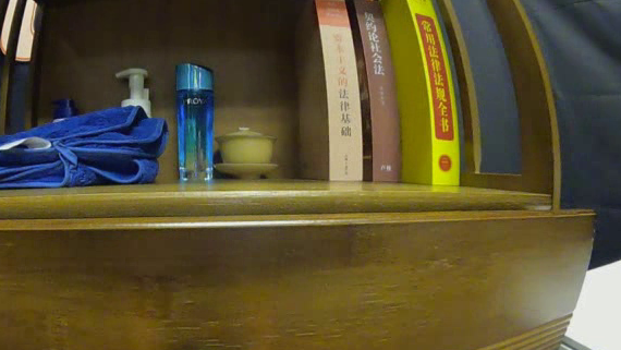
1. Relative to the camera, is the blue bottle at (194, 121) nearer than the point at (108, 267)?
Nope
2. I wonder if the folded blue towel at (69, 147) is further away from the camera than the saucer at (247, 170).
Nope
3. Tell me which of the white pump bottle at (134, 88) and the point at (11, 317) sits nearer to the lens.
I'd say the point at (11, 317).
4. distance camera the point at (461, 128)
I'd say 36.7 centimeters.
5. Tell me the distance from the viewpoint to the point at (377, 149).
41.4 centimeters, roughly.
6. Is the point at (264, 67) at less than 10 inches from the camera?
Nope
